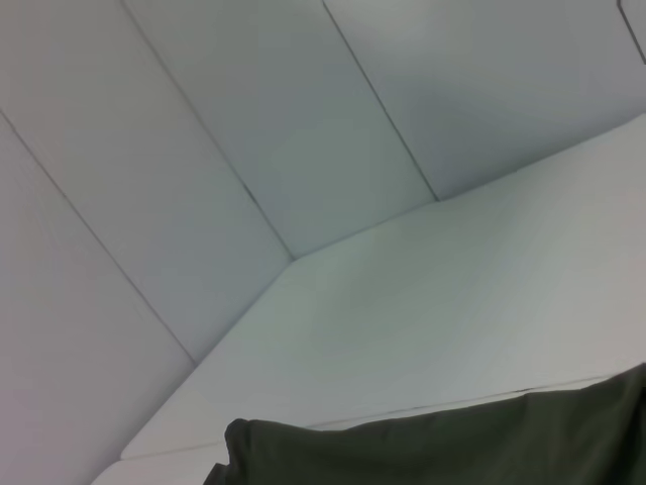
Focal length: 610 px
The actual distance between the spot at [39, 370] and the shirt located at [454, 449] is close to 74 cm.
The distance between the lens and the shirt located at [454, 449] is 48 cm.
The distance from the camera to the spot at [215, 151] is 142 cm.
The estimated distance from the spot at [215, 151] to the spot at [86, 281] is 46 cm.
The distance between the lens and the spot at [71, 104] is 116 cm.
Between the spot at [610, 344] and the spot at [94, 331], the more distant from the lens is the spot at [94, 331].
Seen from the camera, the spot at [348, 122] lies at a depth of 126 cm.
